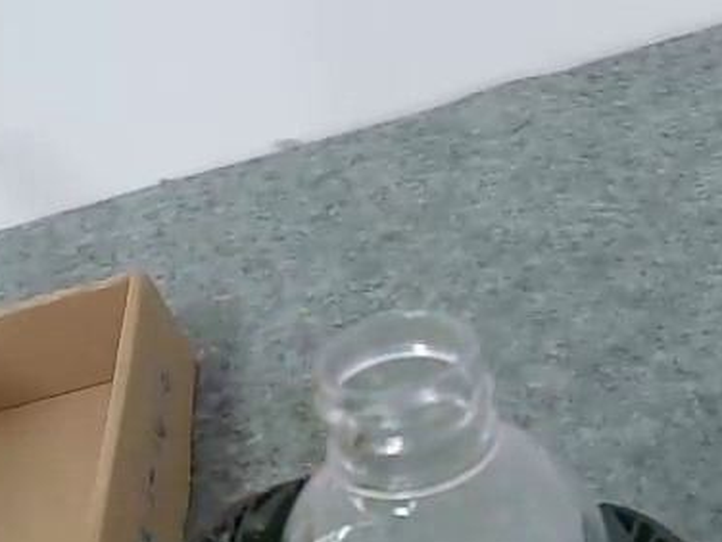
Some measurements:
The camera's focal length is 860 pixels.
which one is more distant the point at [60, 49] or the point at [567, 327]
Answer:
The point at [60, 49]
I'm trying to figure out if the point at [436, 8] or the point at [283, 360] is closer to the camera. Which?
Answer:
The point at [283, 360]
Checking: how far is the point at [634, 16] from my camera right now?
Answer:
About 47.3 cm
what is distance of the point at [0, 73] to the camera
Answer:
About 49.1 cm
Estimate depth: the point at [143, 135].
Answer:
About 52.2 cm
